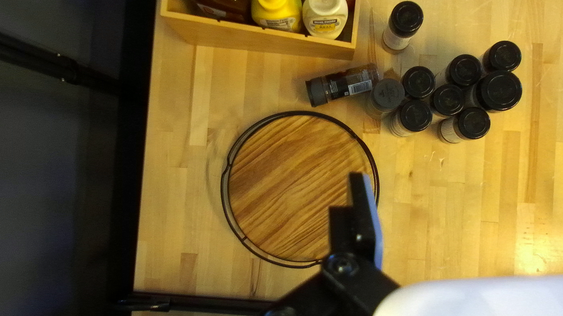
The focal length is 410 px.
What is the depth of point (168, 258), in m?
0.673
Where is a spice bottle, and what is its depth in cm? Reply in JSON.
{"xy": [341, 84], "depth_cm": 63.3}
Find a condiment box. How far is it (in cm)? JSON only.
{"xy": [204, 31], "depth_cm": 60.4}
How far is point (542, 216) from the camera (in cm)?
66.2
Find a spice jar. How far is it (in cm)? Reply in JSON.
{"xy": [464, 127], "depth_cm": 56.5}
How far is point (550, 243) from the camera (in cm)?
66.1
